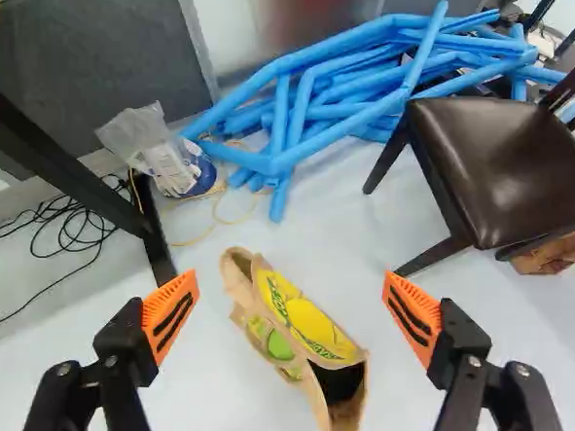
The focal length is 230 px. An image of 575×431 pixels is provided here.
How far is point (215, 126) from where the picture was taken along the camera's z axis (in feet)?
3.585

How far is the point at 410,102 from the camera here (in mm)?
648

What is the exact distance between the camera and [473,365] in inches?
3.87

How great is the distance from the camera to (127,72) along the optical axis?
0.787 meters

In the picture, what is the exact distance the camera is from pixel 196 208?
3.228ft

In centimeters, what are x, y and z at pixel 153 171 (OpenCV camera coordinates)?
(-49.8, -16.1, 87.6)

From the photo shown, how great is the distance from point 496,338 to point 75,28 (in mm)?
1588

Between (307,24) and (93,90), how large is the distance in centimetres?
83.5

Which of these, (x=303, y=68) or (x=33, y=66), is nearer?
(x=33, y=66)

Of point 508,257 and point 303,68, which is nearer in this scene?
point 508,257

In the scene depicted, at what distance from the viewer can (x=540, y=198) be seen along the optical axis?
499 mm

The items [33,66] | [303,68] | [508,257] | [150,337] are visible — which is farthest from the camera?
[303,68]

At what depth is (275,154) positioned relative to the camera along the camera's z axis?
89.1 cm

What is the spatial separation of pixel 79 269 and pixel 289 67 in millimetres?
1157

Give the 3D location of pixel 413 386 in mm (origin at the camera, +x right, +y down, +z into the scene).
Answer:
(391, 534, 688)

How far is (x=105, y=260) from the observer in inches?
34.72

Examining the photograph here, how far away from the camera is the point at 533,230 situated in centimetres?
47.1

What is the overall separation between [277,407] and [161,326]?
749 mm

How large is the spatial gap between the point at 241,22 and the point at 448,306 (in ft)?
3.484

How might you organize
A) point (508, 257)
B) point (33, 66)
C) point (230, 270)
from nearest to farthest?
1. point (230, 270)
2. point (33, 66)
3. point (508, 257)

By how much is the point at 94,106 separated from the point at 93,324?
0.749m

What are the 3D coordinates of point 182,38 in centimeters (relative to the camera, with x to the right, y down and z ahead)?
(-34.7, -58.3, 79.4)

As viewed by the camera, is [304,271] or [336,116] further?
[336,116]
